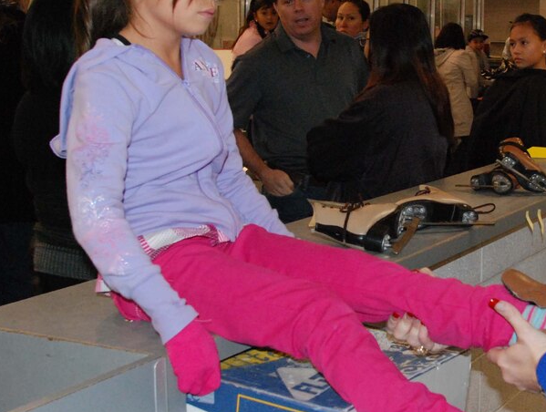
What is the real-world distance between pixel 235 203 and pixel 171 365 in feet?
1.97

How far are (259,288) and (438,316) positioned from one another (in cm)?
36

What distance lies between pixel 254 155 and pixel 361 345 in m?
2.47

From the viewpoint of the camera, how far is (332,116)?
13.5 ft

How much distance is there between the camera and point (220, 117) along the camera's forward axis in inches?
81.1

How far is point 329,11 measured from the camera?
6376 millimetres

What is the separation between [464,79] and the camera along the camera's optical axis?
7.74 meters

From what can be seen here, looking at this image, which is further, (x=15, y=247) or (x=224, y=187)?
(x=15, y=247)

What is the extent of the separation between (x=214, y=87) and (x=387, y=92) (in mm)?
1657

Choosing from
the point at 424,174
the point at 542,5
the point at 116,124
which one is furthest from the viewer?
the point at 542,5

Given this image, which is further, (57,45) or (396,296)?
(57,45)

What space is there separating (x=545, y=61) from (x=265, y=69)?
1430 mm

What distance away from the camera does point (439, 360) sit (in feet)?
6.17

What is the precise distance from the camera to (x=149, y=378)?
1630 millimetres

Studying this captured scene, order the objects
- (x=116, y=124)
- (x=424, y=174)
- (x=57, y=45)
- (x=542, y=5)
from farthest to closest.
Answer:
(x=542, y=5)
(x=424, y=174)
(x=57, y=45)
(x=116, y=124)

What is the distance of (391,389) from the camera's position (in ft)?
5.02

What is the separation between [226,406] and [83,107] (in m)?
0.58

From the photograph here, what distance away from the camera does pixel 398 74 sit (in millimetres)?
3672

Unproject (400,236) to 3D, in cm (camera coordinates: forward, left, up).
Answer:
(238, -32, -8)

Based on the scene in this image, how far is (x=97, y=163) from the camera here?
1657 mm

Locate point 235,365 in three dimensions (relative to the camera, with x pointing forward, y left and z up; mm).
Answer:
(1829, 70, -302)

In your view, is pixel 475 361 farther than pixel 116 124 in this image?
Yes

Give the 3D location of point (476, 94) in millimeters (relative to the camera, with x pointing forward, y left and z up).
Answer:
(8342, -1787, 984)
